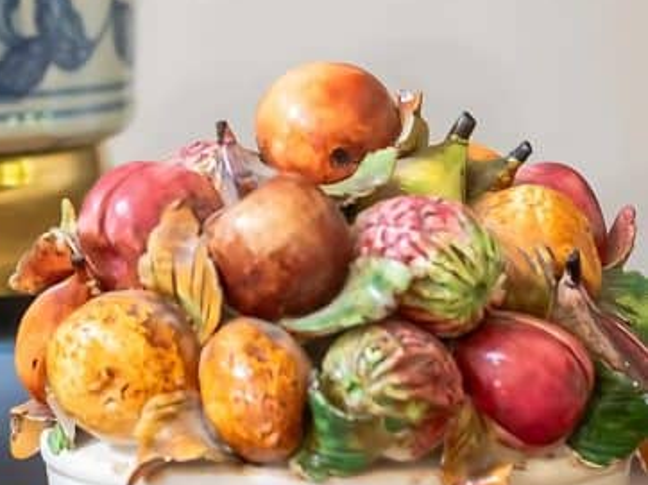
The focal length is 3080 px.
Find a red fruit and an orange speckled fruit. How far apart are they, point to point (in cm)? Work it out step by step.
Red fruit: at (135, 215), depth ≈ 66.9 cm
Orange speckled fruit: at (120, 360), depth ≈ 64.2 cm
Offset in the image plane ≈ 3.0 cm
Depth offset = 66.9 − 64.2 = 2.7 cm
Total distance = √(offset in the image plane² + depth offset²) = √(3.0² + 2.7²) = 4.0 cm
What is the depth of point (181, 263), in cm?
64.8
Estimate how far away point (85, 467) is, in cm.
66.9
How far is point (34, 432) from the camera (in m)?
0.709
